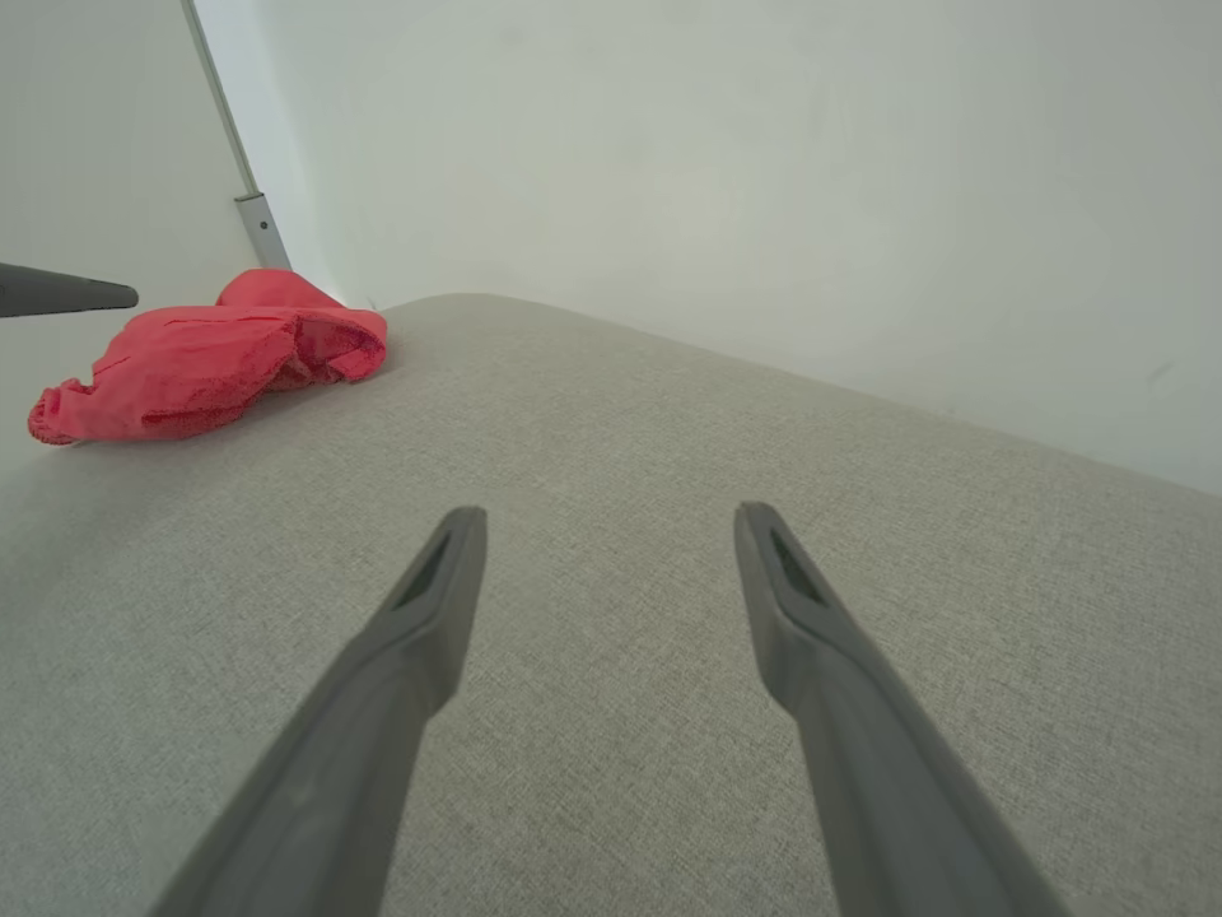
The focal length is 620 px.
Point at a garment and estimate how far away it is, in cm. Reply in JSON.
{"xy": [197, 358], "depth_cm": 37.3}
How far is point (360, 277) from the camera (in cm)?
103.6
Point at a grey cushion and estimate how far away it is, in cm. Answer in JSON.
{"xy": [1165, 651], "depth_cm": 21.8}
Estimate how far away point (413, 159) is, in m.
0.809
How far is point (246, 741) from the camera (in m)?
0.220
